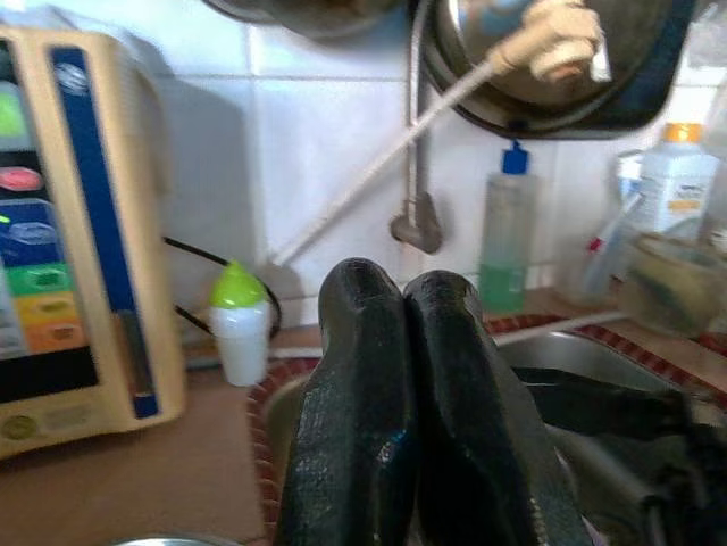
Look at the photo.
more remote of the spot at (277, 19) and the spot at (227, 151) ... the spot at (227, 151)
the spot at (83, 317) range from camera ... 299 millimetres
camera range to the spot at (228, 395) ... 415 millimetres
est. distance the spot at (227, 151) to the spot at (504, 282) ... 356 millimetres
